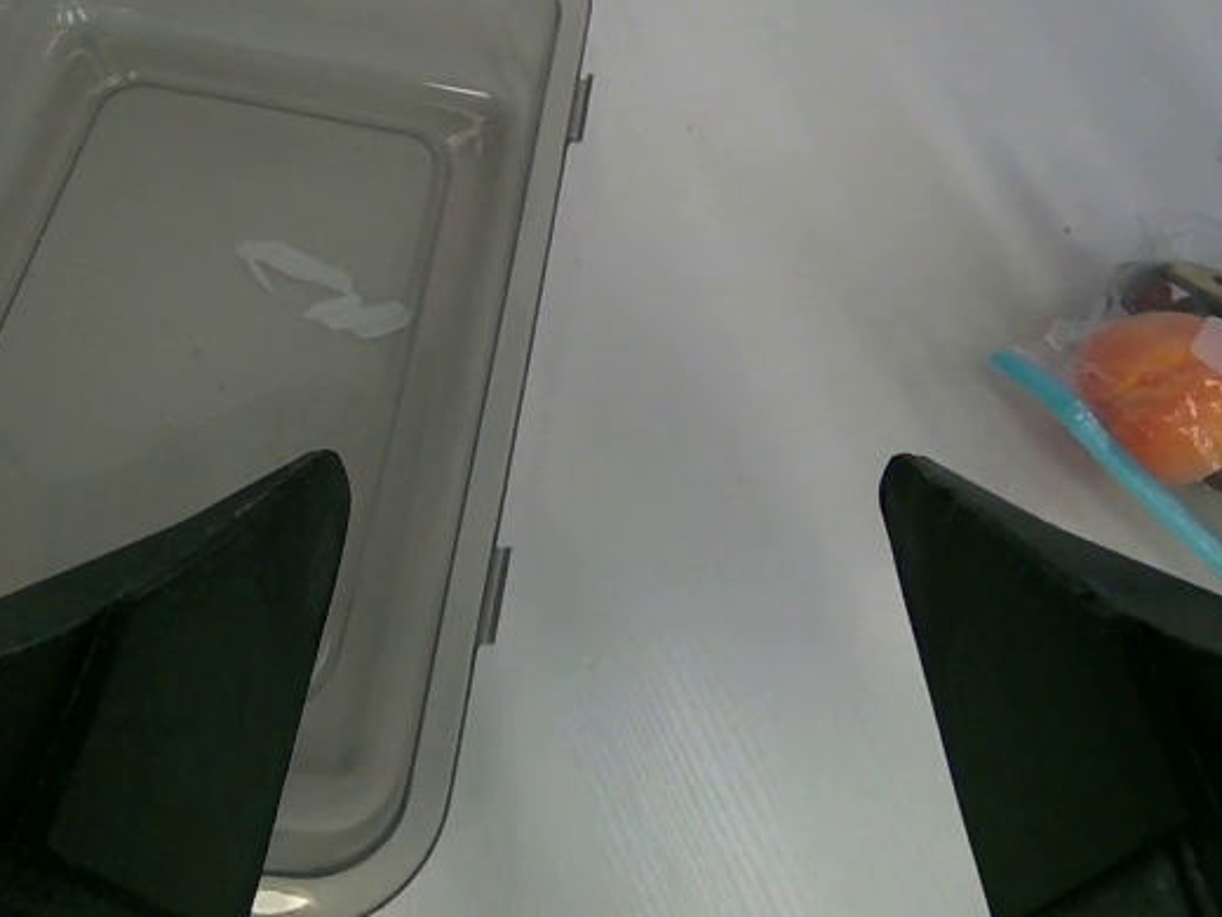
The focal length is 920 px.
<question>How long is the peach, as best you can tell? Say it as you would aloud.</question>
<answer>Three inches.</answer>
